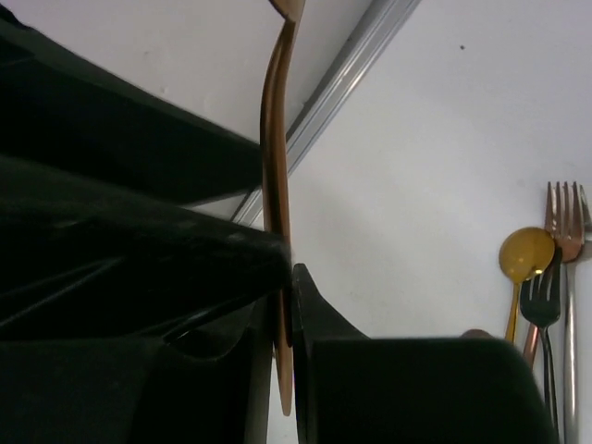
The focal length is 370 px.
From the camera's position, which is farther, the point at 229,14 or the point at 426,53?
the point at 229,14

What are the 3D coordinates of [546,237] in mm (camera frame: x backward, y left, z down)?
(-283, -195, 10)

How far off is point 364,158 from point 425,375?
42.1 centimetres

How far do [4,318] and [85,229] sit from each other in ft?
0.093

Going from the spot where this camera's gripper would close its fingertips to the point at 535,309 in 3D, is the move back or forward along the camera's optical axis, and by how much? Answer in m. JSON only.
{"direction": "forward", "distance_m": 0.116}

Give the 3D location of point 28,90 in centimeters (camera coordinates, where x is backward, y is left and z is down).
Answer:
(-9.0, 6.7, -3.3)

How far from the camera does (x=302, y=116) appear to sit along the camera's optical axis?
60.8 cm

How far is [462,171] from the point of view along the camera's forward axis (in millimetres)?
349

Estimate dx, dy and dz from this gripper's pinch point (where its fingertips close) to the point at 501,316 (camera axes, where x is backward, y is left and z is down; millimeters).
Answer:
(-146, -171, 56)

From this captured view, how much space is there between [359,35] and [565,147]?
0.348 meters

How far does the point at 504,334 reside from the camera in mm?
290

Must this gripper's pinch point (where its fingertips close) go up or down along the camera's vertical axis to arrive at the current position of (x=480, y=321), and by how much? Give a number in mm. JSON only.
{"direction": "down", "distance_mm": 62}

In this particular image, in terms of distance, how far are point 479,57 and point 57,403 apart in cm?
43.5

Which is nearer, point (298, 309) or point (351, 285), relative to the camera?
point (298, 309)

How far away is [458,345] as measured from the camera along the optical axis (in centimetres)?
3.3

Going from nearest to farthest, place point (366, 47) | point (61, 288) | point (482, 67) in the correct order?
point (61, 288) → point (482, 67) → point (366, 47)

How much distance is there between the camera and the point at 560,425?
251 mm

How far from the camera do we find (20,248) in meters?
0.064

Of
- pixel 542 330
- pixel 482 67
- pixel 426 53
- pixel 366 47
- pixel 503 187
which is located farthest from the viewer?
pixel 366 47

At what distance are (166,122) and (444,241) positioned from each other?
0.302m

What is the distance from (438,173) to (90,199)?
0.353 metres

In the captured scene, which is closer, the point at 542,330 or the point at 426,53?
the point at 542,330

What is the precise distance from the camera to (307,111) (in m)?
0.598

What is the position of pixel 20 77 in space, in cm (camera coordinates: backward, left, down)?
(-8.7, 6.7, -3.6)

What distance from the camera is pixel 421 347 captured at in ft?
0.108

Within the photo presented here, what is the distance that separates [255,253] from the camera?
0.081 m

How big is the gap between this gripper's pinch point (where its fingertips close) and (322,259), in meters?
0.295
